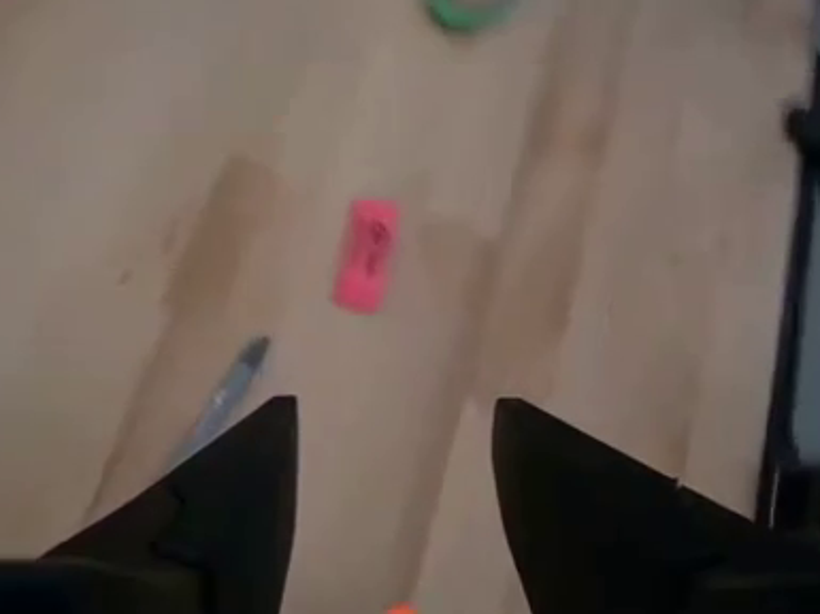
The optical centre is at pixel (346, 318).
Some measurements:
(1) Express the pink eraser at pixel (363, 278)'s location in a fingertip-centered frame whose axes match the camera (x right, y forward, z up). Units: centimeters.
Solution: (-0.2, 19.9, 3.7)
